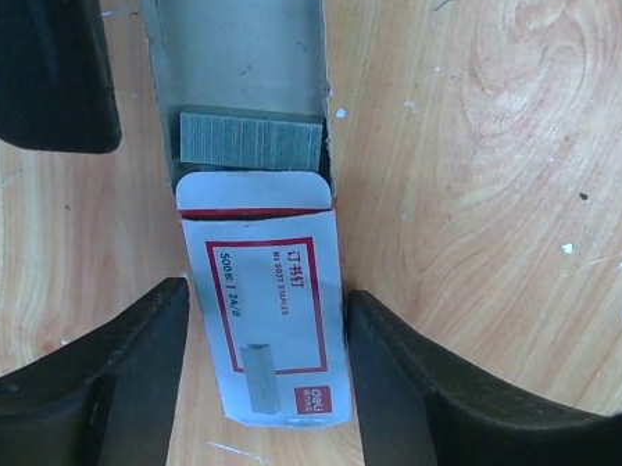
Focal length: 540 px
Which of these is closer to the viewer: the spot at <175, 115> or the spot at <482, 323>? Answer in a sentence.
The closer one is the spot at <175, 115>.

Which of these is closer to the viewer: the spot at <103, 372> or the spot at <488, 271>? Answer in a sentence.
The closer one is the spot at <103, 372>.

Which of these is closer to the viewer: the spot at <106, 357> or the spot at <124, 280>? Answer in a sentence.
The closer one is the spot at <106, 357>.

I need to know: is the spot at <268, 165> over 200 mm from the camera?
No.

